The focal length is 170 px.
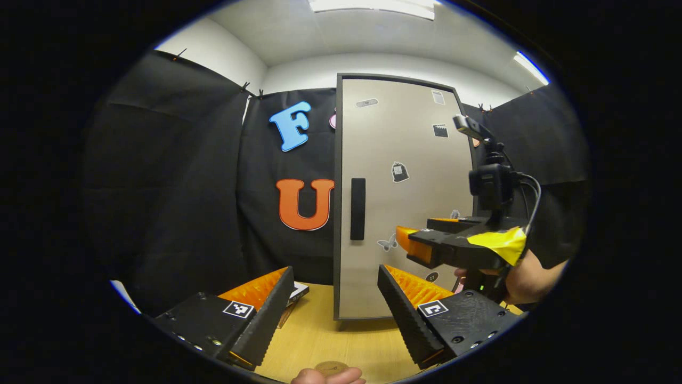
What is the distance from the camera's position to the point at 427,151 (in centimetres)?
36.8

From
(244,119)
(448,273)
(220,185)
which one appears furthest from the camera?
(244,119)

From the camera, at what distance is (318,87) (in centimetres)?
92.4

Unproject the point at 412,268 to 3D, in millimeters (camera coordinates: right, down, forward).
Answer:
(183, 213, 361)

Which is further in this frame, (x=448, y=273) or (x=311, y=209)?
(x=311, y=209)

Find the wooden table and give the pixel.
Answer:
[319, 336]

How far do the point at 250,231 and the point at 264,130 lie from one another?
0.674 metres

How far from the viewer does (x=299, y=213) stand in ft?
2.729

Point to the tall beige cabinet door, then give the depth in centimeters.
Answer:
[405,176], 37.0 centimeters

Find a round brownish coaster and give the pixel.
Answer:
[330,367]

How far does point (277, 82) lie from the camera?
93.4 centimetres

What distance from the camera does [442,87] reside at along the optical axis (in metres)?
0.362

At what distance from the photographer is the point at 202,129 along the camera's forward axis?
0.576 m

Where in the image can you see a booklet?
[295,292]

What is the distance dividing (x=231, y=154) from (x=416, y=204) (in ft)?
3.003

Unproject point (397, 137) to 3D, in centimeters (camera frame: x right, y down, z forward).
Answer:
(14.0, -15.3, 37.1)

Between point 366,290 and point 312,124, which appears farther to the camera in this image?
point 312,124

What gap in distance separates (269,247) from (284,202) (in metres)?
0.301

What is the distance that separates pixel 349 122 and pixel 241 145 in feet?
2.597

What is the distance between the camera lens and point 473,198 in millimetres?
360

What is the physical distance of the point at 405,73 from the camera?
0.889 meters
